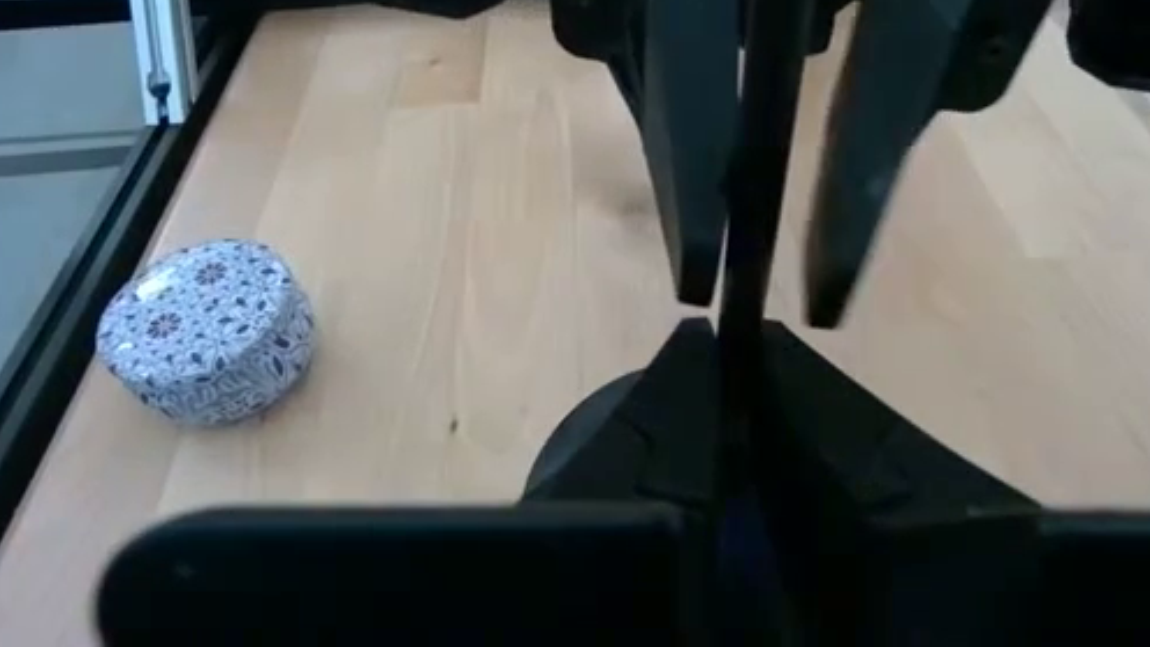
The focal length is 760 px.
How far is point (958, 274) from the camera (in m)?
0.307
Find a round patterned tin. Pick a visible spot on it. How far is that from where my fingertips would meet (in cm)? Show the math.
Where the fingertips would meet: pixel (740, 354), depth ≈ 10.9 cm
Round patterned tin: pixel (209, 321), depth ≈ 24.7 cm
Ahead = object depth - fingertip depth = 24.7 - 10.9 = 13.8 cm
Right of the fingertips ≈ -16.1 cm
Down from the fingertips ≈ 1.3 cm
Total distance = √(ahead² + right² + down²) = √(13.8² + (-16.1)² + 1.3²) = 21.2 cm
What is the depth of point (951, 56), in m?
0.094
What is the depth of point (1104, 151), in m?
0.356
